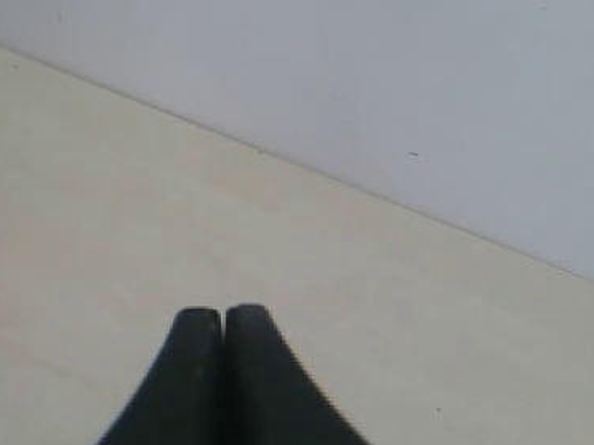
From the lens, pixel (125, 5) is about 49.8 centimeters away.
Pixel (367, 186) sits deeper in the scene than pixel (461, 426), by 10.0 centimeters.
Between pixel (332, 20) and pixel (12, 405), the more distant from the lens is pixel (332, 20).
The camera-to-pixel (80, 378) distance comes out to 40.0 centimeters.
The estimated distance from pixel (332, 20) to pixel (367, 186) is 12.6 centimeters.
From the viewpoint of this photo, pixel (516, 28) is 42.6 centimeters away.
